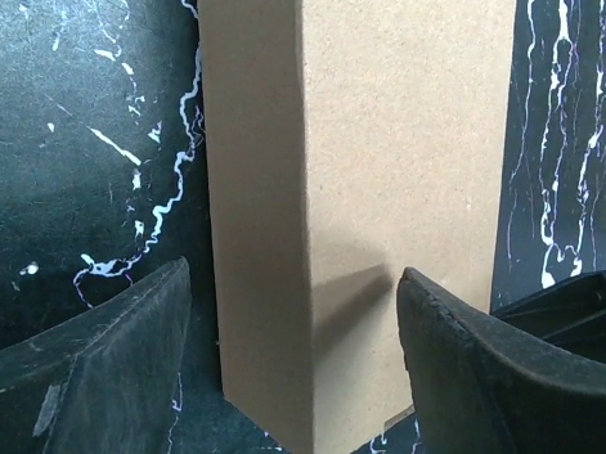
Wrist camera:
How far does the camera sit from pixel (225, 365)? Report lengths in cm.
17.7 cm
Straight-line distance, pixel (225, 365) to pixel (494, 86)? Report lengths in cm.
13.2 cm
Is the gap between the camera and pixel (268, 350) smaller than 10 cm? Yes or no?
no
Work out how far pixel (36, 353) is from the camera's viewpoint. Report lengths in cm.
8.1 cm
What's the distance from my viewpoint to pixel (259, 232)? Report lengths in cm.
14.3 cm
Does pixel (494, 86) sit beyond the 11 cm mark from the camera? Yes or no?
yes
